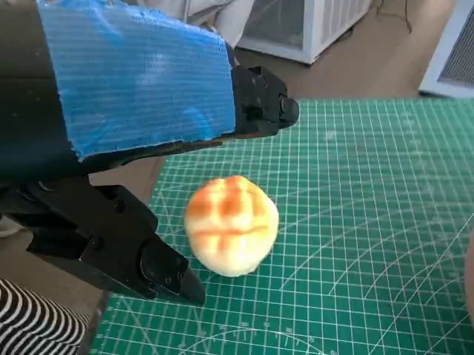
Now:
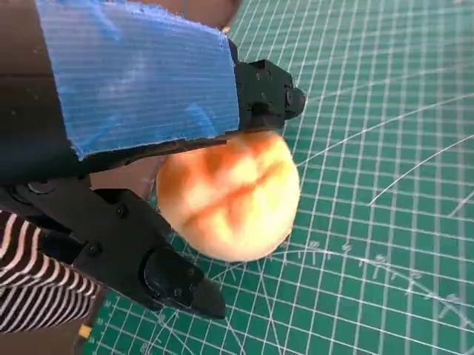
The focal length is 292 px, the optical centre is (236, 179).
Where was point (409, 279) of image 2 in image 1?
[307, 343]
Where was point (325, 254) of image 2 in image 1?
[252, 331]
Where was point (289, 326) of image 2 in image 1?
out of view
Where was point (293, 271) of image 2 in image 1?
[230, 347]
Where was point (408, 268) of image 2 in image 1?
[306, 335]
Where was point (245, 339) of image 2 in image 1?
out of view
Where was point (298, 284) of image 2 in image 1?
out of view
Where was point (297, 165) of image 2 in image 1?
hidden
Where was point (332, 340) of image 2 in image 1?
out of view
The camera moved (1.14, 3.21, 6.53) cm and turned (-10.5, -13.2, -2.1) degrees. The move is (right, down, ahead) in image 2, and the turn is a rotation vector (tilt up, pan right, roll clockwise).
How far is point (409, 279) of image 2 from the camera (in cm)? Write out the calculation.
Match in image 1: (307, 343)
Lens distortion: small
With the camera's turn undone = (307, 343) rotated by (10.5, 13.2, 2.1) degrees = (369, 292)
Disparity in x = 369 - 409 = -40 px
Pixels from centre = 369 - 236 = 133 px
Depth = (focal length * move right - pixels from centre * move ahead) / disparity = (292 * 1.14 - 133 * 6.53) / (-40) = (332.88 - 868.49) / (-40) = -535.61 / (-40) = 13.4 cm
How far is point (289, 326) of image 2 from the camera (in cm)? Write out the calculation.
Match in image 1: out of view, so can't triangulate
Estimated depth ~ 13.5 cm
